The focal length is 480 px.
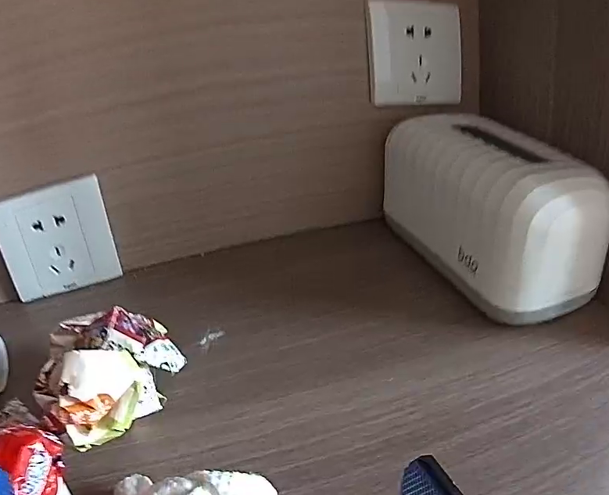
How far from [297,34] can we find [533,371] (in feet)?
0.873

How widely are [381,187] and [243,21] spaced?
0.174 meters

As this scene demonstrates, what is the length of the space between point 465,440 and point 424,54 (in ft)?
0.935

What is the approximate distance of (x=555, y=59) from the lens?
0.300 m

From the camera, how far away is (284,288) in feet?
1.065

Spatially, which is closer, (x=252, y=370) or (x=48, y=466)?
(x=48, y=466)

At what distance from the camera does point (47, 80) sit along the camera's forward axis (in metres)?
0.274

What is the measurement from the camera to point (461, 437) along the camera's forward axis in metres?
0.212

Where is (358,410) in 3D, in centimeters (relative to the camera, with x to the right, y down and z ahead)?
(2.9, 8.0, 22.9)

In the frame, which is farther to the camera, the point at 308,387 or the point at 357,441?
the point at 308,387

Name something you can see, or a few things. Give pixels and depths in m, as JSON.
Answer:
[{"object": "cream tissue box", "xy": [499, 220], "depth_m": 0.262}]

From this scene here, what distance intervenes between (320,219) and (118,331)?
226 millimetres

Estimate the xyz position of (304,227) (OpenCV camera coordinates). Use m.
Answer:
(0.000, -0.017, 0.393)

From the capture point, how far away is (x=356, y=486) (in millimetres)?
190

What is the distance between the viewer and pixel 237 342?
27.8 centimetres

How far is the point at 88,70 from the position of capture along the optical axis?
28.2 centimetres

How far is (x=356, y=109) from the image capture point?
1.192 feet

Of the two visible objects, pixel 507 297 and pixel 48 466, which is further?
pixel 507 297
